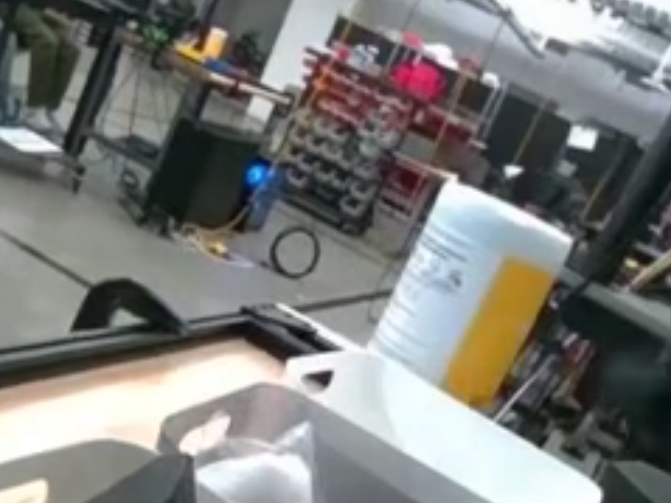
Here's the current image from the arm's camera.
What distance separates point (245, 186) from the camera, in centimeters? I'd estimate 421.9 cm.
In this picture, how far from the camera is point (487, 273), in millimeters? 644 mm, roughly.
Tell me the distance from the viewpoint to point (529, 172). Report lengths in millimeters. Close to 4274 mm.
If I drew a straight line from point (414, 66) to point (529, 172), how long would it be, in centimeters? About 75.7 cm.
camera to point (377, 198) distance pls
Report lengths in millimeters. About 4516 mm from the camera.
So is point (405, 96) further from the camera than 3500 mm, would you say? yes
